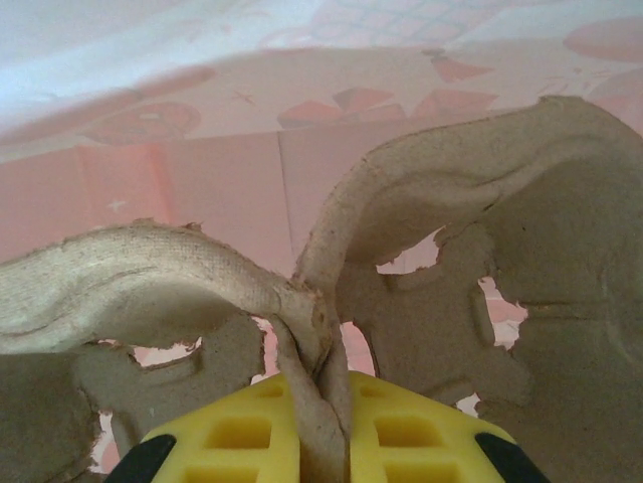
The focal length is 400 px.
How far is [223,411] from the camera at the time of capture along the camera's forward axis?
0.07 metres

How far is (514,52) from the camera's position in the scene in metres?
0.18

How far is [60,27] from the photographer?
197 millimetres

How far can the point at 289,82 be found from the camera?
195mm

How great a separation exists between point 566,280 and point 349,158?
123mm

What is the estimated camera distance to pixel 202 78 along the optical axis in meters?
0.20

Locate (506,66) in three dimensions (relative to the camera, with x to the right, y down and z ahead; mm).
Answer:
(89, -82, 183)

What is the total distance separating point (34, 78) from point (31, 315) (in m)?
0.19

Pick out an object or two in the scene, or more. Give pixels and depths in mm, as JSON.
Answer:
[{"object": "brown pulp cup carrier", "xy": [483, 251], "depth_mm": 112}]

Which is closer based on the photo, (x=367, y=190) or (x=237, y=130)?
(x=367, y=190)

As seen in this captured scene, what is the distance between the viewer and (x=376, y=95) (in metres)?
0.19

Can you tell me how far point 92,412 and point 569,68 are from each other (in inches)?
9.05

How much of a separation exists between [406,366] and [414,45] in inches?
5.80

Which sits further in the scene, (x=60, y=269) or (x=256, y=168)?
(x=256, y=168)

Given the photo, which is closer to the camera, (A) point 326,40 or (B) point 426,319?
(B) point 426,319

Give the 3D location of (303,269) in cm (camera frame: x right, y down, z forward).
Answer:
(-0.2, 0.5, 6.9)

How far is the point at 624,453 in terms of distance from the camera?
0.11m

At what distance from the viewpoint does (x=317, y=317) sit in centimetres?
6.7
